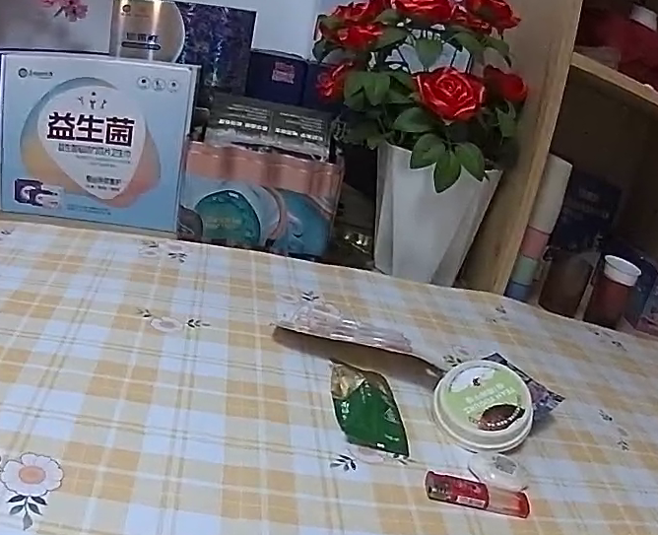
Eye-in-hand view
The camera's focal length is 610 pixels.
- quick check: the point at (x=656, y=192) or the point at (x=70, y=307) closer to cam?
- The point at (x=70, y=307), by the look of it.
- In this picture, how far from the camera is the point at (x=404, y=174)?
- It's 79.3 cm away.
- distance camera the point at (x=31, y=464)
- I'd say 33.2 cm.
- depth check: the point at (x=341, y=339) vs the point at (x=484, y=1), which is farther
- That would be the point at (x=484, y=1).
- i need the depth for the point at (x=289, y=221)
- Approximately 77.4 cm.
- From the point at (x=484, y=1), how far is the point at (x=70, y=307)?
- Just about 61.8 cm.
